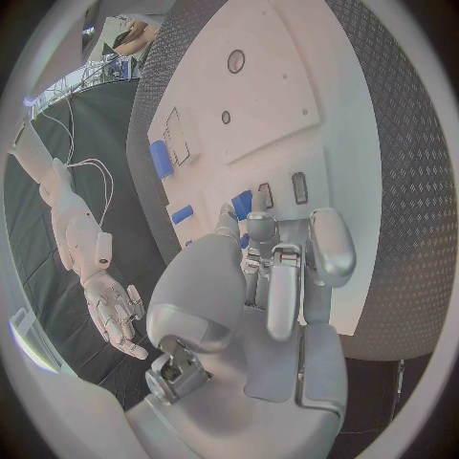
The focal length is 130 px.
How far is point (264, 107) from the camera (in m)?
0.10
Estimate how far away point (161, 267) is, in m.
1.04
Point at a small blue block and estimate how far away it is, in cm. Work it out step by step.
Position in the image: (158, 150)
Edge pixels: (155, 142), (166, 176)
Apparent size = sqrt((166 - 155)^2 + (176 - 142)^2) = 36 px
True size ≈ 6.3 cm
Depth = focal length * true size / apparent size = 130 * 6.3 / 36 = 22.8 cm
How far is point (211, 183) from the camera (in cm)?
18.8
